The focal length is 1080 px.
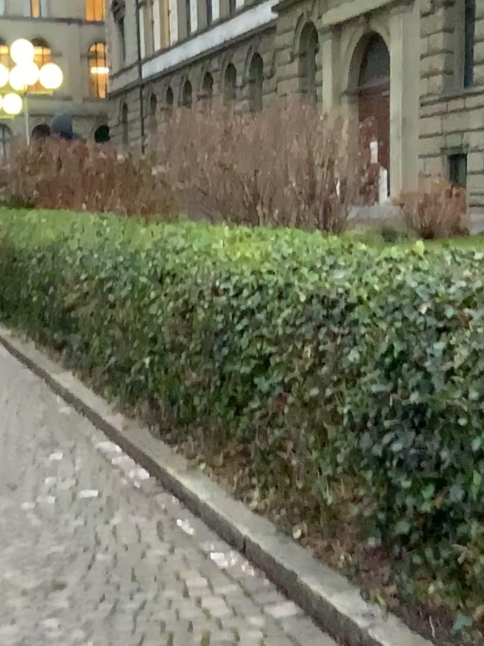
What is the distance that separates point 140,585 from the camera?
13.5 ft

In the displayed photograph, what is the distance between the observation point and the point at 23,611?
389cm

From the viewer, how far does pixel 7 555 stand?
4524 mm

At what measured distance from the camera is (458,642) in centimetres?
328

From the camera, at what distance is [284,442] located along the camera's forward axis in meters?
4.89

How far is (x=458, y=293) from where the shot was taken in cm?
399

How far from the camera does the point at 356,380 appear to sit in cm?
426

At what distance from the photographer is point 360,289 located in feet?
15.1

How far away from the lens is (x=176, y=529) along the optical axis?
191 inches
